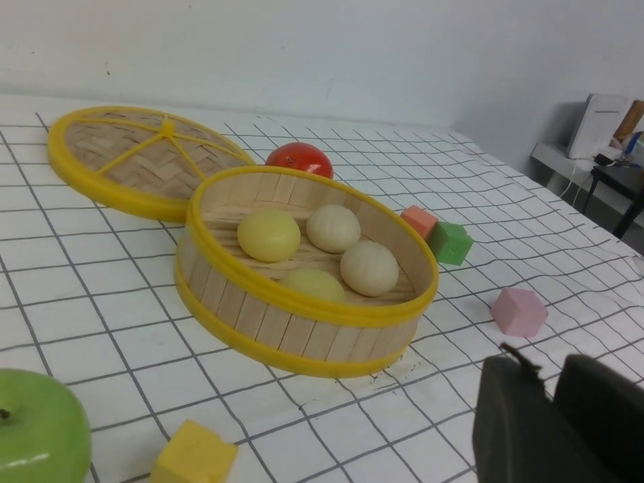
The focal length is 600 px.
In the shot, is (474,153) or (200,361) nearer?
(200,361)

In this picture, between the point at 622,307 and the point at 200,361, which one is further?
the point at 622,307

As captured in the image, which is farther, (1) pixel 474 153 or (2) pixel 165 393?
(1) pixel 474 153

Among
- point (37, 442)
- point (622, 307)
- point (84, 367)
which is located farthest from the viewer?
point (622, 307)

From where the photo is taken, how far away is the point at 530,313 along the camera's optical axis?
1.918 feet

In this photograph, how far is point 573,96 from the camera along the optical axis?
4.610 ft

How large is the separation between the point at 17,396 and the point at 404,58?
2.869ft

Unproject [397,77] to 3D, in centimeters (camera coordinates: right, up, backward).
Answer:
(12.7, 27.8, -103.4)

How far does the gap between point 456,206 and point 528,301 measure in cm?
28.2

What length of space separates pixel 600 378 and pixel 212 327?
37.6 centimetres

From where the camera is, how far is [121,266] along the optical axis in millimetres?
483

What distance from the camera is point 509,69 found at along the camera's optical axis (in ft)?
3.950

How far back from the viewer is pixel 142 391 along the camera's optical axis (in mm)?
388

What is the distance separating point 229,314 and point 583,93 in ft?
4.113

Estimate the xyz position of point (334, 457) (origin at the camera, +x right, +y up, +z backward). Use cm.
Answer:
(0.8, -14.1, -39.6)

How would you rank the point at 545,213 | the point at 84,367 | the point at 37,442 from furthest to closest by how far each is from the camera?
the point at 545,213 → the point at 84,367 → the point at 37,442

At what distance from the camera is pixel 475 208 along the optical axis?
871 mm

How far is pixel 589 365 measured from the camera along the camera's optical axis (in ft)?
0.360

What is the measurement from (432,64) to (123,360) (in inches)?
32.81

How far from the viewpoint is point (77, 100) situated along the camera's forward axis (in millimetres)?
706

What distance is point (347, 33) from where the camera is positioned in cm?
91.2

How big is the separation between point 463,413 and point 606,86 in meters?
1.236

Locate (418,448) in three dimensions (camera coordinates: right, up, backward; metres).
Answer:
(0.069, -0.148, -0.435)
